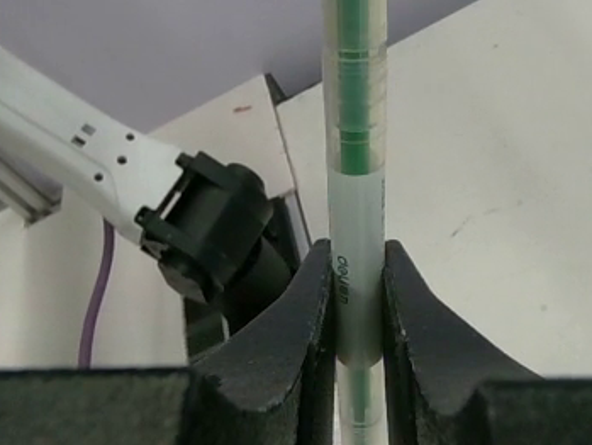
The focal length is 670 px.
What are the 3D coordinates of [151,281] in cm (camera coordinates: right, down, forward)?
(-13.1, 5.3, 64.1)

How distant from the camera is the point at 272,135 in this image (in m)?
0.68

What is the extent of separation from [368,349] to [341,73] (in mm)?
56

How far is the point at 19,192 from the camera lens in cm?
76.7

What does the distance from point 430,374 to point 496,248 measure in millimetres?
434

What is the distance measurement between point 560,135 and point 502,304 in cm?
15.8

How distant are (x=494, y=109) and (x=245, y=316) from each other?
0.28 m

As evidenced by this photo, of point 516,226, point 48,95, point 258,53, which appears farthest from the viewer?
point 258,53

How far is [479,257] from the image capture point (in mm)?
494

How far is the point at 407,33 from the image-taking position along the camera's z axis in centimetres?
73.9

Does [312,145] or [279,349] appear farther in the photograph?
[312,145]

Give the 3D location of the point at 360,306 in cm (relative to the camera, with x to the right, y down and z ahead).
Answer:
(1.2, 1.6, 12.6)

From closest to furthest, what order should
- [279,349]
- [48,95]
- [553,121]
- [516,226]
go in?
[279,349] < [48,95] < [516,226] < [553,121]

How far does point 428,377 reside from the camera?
77 millimetres

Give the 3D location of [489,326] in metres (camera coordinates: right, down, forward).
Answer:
(0.134, 0.072, 0.459)

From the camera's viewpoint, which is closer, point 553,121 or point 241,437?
point 241,437

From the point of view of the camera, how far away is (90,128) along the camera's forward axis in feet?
1.46

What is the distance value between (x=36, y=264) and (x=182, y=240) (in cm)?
36.1

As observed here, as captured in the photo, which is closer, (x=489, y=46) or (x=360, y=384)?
(x=360, y=384)

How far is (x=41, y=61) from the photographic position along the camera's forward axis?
697 mm

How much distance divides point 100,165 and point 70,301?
11.01 inches

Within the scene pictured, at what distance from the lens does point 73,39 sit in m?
0.69

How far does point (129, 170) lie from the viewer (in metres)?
0.44
